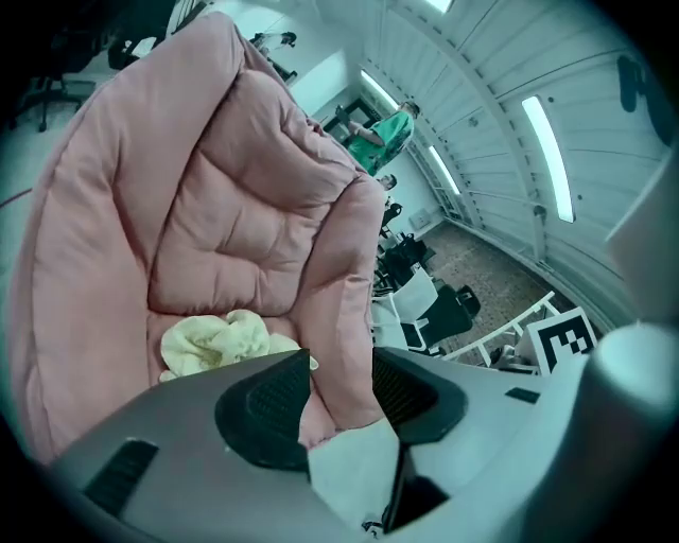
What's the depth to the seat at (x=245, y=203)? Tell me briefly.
It's about 0.29 m away.
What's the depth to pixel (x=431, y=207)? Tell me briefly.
It's about 4.35 m away.
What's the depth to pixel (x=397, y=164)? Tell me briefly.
It's about 4.03 m away.
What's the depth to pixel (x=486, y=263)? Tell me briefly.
It's about 2.47 m away.
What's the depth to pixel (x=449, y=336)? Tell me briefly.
It's about 1.25 m away.
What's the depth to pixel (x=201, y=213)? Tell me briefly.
It's about 0.22 m away.
